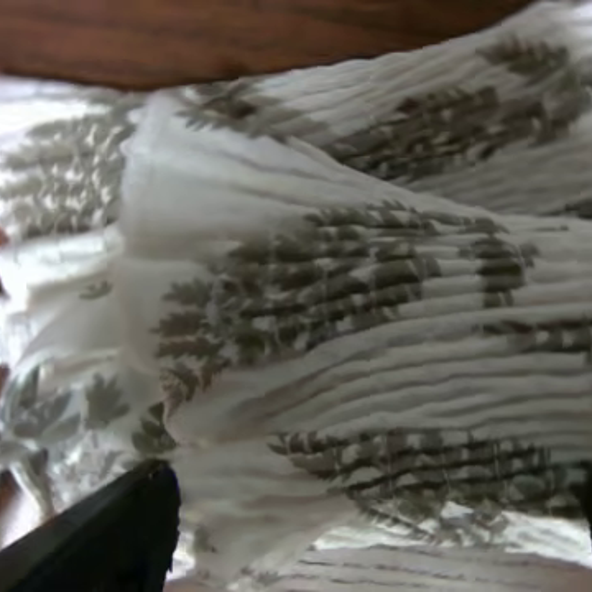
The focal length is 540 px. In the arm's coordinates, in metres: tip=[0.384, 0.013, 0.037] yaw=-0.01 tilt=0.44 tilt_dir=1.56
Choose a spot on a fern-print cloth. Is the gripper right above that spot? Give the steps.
Fern-print cloth: at (400, 278)
Going straight down, the gripper lands at: (368, 480)
Gap right in the picture ≈ 0.006 m
Gap up in the picture ≈ 0.037 m
Picture right, in the arm's axes = (cos(yaw), sin(yaw)) = (cos(-0.01), sin(-0.01)) = (1.000, -0.010)
Picture up, in the arm's axes = (-sin(yaw), cos(yaw)) = (0.010, 1.000)
Move = gap right × picture right + gap up × picture up = 0.006 × (1.000, -0.010) + 0.037 × (0.010, 1.000) = (0.006, 0.037) m
New position = tip + move = (0.384, 0.013) + (0.006, 0.037) = (0.390, 0.050) m
Distance to move = √(0.006² + 0.037²) = 0.037 m
Lined up (within 0.02 m)? 0.037 ≥ 0.02, so no
